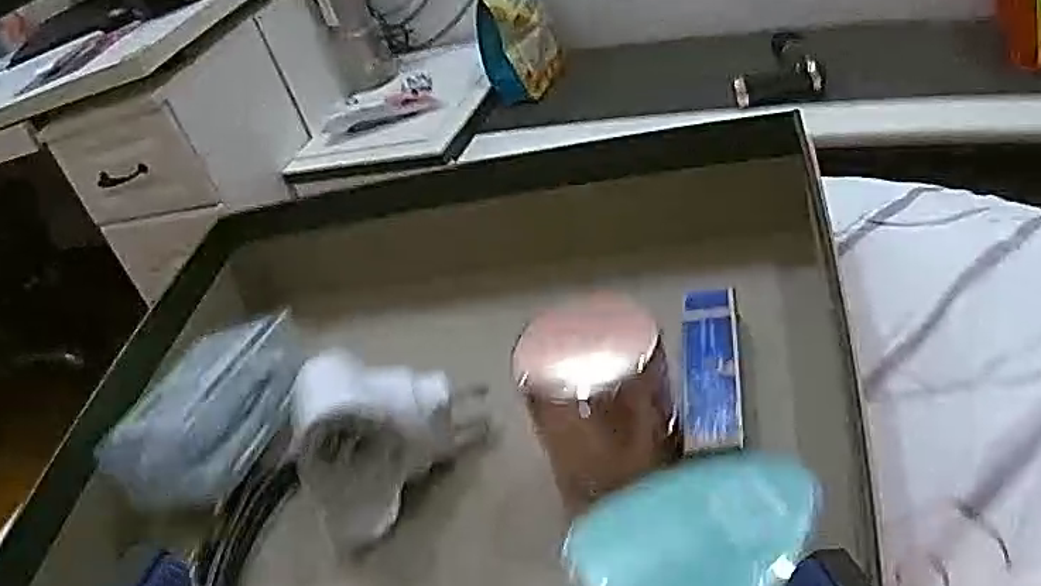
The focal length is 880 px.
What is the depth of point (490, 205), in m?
0.382
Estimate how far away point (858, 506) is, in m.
0.207
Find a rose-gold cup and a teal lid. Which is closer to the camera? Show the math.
Rose-gold cup: pixel (589, 360), depth ≈ 25.9 cm
Teal lid: pixel (692, 551), depth ≈ 21.2 cm
Depths: 21.2 < 25.9
Answer: teal lid
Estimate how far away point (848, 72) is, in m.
1.103
